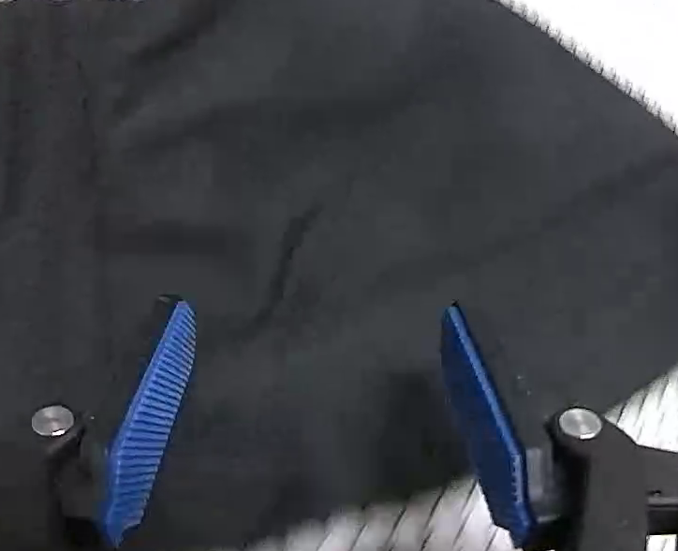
**Compute the depth of point (x=113, y=472) in camera coordinates.**
about 6.8 centimeters

**distance from point (x=113, y=472) to point (x=610, y=538)?**
about 6.0 centimeters

**depth of point (x=135, y=403)**
about 8.3 centimeters

**Point (x=82, y=440) is how far from the camera?**
about 7.1 centimeters

**Looking at this photo, what's the depth of point (x=596, y=445)?**
about 7.0 centimeters

